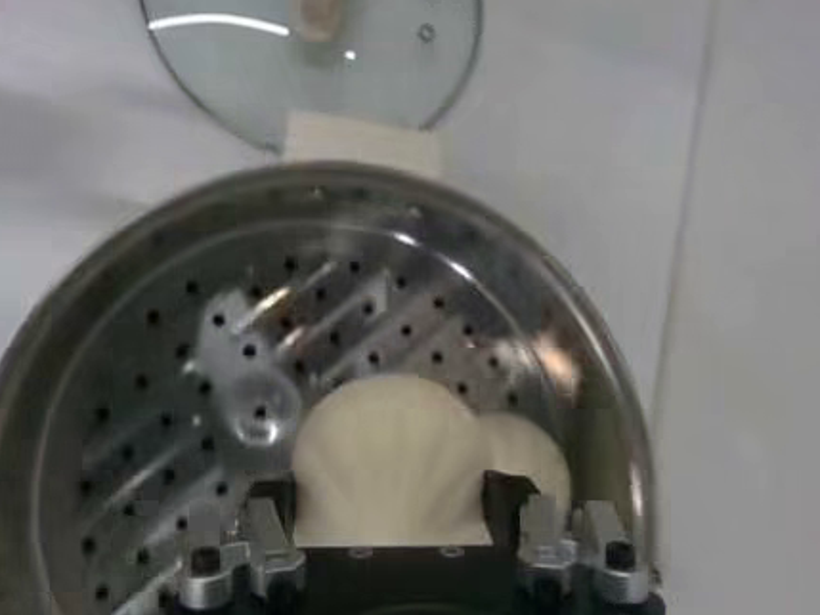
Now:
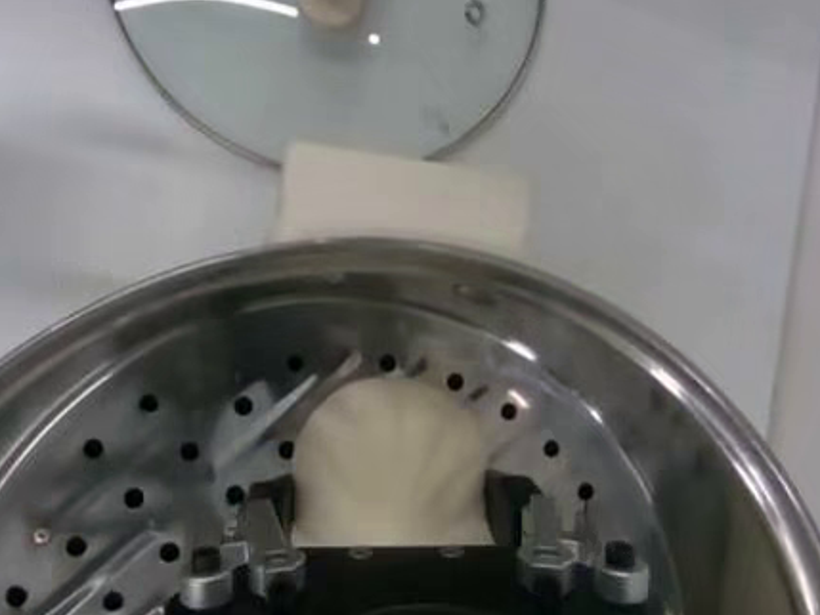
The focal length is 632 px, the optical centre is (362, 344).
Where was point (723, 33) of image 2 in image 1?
[621, 52]
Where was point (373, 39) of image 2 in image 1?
[350, 55]
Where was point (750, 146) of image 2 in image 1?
[643, 139]
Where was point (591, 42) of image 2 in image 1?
[518, 58]
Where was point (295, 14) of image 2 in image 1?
[286, 33]
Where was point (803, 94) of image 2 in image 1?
[685, 100]
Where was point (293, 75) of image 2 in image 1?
[286, 80]
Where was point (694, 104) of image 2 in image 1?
[599, 106]
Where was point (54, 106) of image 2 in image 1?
[102, 100]
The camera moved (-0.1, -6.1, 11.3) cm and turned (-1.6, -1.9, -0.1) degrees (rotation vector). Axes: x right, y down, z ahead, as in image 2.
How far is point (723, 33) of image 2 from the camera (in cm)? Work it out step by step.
In image 1: (621, 52)
Lens distortion: small
Corrected for the turn = (621, 52) rotated by (1.6, 1.9, 0.1) degrees = (650, 26)
Parallax in x = 650 − 723 = -73 px
Pixels from centre = 650 − 362 = 288 px
Depth = (focal length × move right − pixels from centre × move ahead) ÷ parallax = (632 × (-0.1) − 288 × 11.3) ÷ (-73) = (-63.2 − 3254.4) ÷ (-73) = -3317.6 ÷ (-73) = 45.4 cm
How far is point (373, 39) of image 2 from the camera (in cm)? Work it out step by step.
In image 1: (350, 55)
Lens distortion: small
Corrected for the turn = (350, 55) rotated by (1.6, 1.9, 0.1) degrees = (371, 33)
Parallax in y = 33 − 39 = -6 px, too small to triangulate
Estimated depth ≈ 40.2 cm
